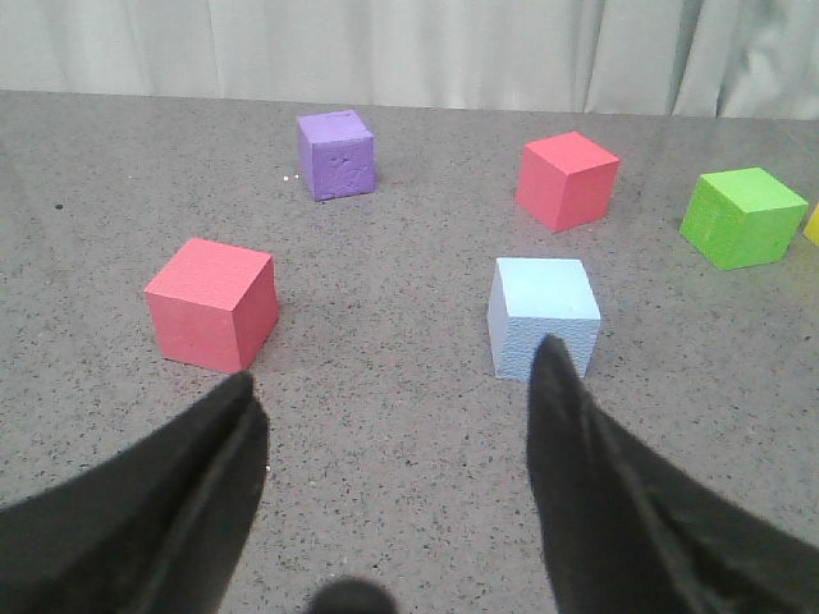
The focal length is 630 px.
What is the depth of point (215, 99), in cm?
76.7
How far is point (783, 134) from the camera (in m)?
0.75
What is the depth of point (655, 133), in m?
0.74
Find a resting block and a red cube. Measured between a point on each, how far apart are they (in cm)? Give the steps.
Resting block: at (744, 216), depth ~ 49.9 cm
Red cube: at (567, 172), depth ~ 53.4 cm
Offset in the image plane ~ 13.7 cm
Depth offset = 53.4 - 49.9 = 3.5 cm
Distance = sqrt(offset in the image plane**2 + depth offset**2) = sqrt(13.7**2 + 3.5**2) = 14.1 cm
